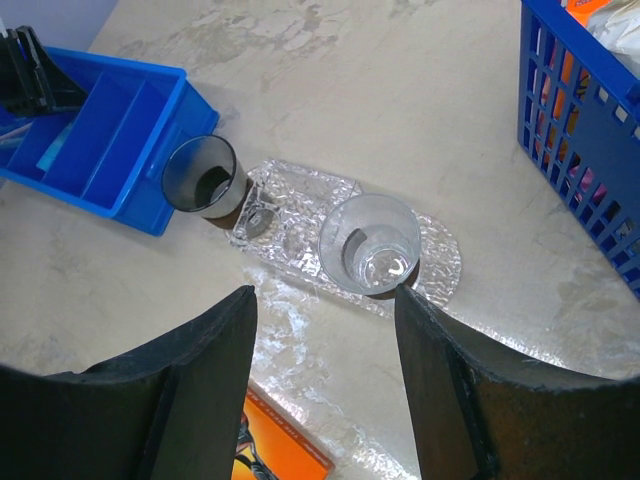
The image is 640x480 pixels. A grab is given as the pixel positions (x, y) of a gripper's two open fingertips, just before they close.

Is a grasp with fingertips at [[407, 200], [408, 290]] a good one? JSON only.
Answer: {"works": true}

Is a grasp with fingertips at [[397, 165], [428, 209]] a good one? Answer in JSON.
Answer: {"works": false, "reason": "slips"}

